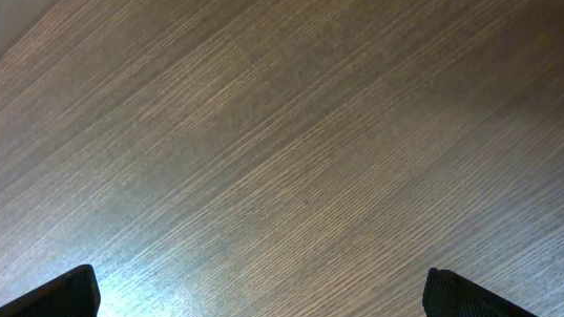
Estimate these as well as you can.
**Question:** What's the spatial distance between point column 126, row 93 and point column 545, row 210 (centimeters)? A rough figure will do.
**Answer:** My estimate is 36 cm.

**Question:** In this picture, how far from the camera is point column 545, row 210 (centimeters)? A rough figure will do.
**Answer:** I'd estimate 26 cm.

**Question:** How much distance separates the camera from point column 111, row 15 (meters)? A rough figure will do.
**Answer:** That's 0.31 m.

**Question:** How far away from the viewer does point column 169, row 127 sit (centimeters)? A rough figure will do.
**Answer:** Depth: 30 cm.

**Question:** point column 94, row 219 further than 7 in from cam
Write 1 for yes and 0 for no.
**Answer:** 1

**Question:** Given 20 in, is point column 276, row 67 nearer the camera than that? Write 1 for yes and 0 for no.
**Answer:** 1

